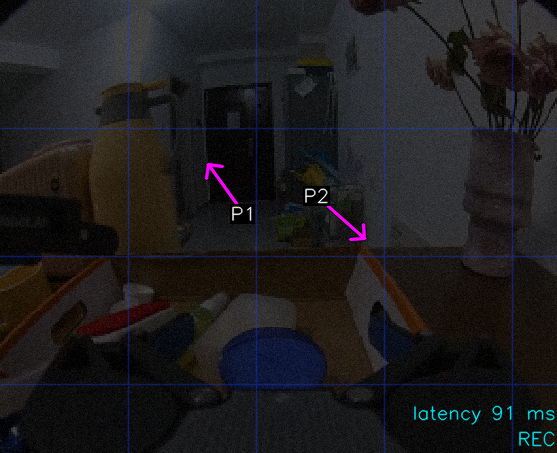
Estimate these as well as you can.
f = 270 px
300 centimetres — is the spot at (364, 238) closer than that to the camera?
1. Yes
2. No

1

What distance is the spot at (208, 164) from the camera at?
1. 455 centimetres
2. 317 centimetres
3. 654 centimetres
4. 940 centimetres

1

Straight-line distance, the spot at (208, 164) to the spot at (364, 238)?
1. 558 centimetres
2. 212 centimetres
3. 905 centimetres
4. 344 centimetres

4

